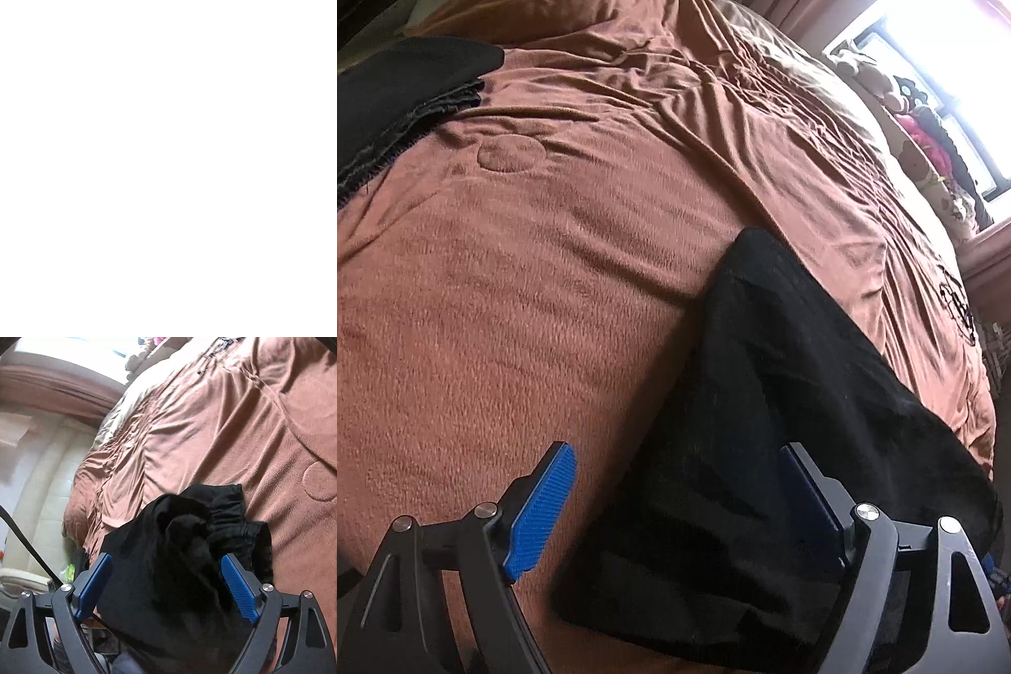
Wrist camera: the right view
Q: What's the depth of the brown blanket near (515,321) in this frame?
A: The depth is 16.0 centimeters.
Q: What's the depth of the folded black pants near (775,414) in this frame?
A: The depth is 17.3 centimeters.
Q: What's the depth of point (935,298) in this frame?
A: The depth is 48.8 centimeters.
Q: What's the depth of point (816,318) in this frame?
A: The depth is 22.7 centimeters.
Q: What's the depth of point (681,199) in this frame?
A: The depth is 25.3 centimeters.
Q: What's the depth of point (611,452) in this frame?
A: The depth is 15.8 centimeters.
